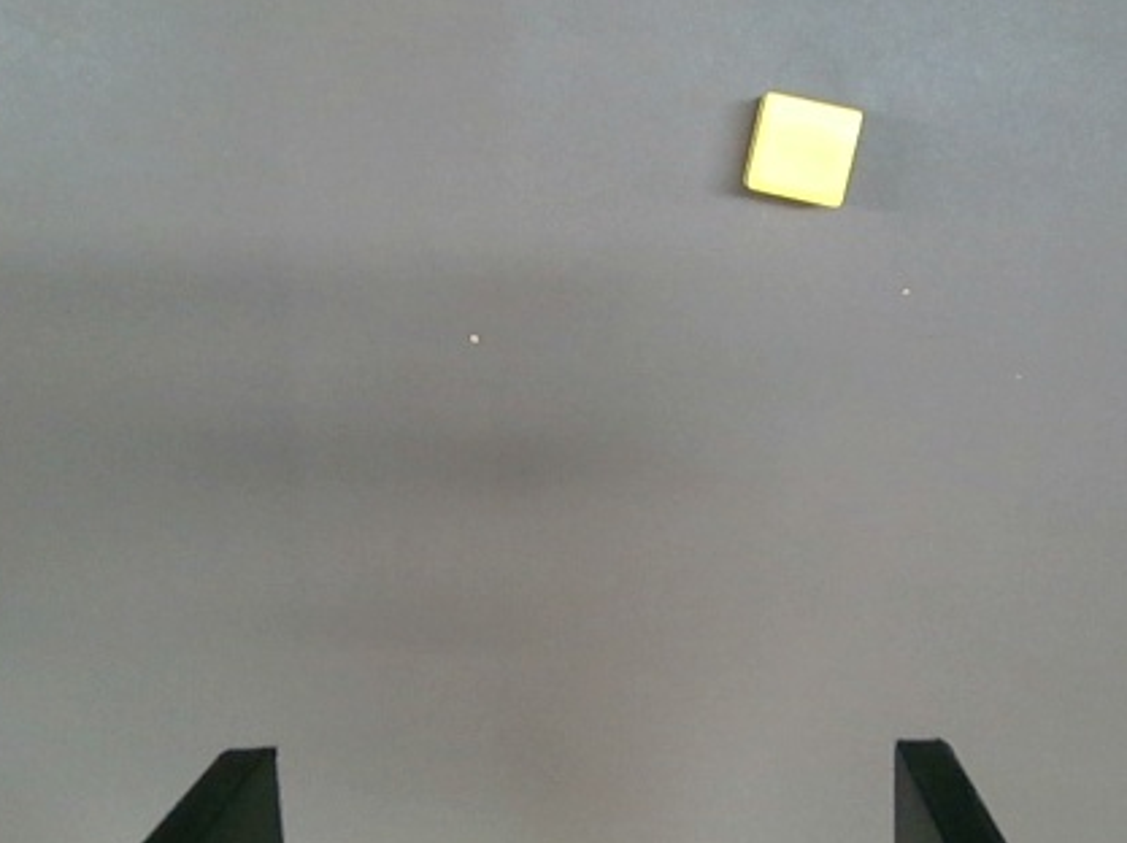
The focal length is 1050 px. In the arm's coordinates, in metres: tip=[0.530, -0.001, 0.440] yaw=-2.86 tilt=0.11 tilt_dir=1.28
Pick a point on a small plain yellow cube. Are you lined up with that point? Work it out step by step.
Small plain yellow cube: at (804, 136)
Where the gripper would land: (678, 324)
Offset right in the picture ≈ 0.065 m
Offset up in the picture ≈ 0.103 m
Picture right, in the arm's axes = (cos(yaw), sin(yaw)) = (cos(-2.86), sin(-2.86)) = (-0.961, -0.278)
Picture up, in the arm's axes = (-sin(yaw), cos(yaw)) = (0.278, -0.961)
Move = offset right · picture right + offset up · picture up = 0.065 · (-0.961, -0.278) + 0.103 · (0.278, -0.961) = (-0.034, -0.117) m
New position = tip + move = (0.530, -0.001) + (-0.034, -0.117) = (0.496, -0.118) m
Distance to move = √((-0.034)² + (-0.117)²) = 0.122 m
Lined up (within 0.02 m)? 0.122 ≥ 0.02, so no
